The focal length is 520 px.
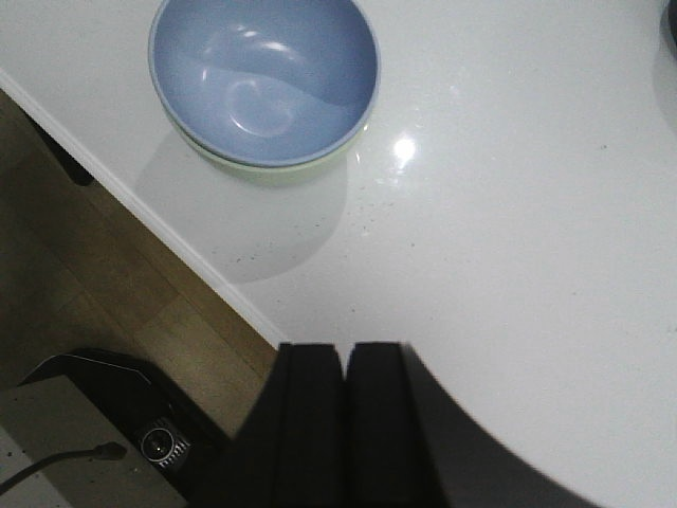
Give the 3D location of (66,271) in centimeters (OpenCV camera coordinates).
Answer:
(-57.6, 6.4, 112.5)

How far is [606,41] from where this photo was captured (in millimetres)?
432

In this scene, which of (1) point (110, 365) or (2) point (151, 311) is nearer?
(1) point (110, 365)

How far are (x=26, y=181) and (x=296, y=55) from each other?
107.0cm

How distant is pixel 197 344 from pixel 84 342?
227 millimetres

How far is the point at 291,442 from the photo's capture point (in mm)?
81

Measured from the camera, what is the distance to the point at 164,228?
0.343 metres

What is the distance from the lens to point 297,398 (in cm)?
9.1

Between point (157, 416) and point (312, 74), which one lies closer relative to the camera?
point (312, 74)

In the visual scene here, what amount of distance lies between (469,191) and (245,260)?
0.164m

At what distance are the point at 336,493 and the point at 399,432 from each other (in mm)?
18

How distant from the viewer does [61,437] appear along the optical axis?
0.706 m

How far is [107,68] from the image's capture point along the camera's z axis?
0.383 meters

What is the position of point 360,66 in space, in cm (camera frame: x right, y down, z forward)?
(1.6, -11.1, 33.2)

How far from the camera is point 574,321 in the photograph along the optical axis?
1.122 ft

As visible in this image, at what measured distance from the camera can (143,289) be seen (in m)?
1.123

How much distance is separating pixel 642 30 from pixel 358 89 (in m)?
0.278

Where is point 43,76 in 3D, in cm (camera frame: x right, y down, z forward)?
(-20.8, -11.8, 37.6)

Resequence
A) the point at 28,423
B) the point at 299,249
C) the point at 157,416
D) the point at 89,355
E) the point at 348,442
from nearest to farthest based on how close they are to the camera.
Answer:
the point at 348,442 < the point at 299,249 < the point at 28,423 < the point at 157,416 < the point at 89,355

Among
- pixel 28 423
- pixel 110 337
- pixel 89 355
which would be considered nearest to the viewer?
pixel 28 423

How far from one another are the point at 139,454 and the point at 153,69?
0.721m

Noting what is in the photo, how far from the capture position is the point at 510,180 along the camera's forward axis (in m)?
0.377
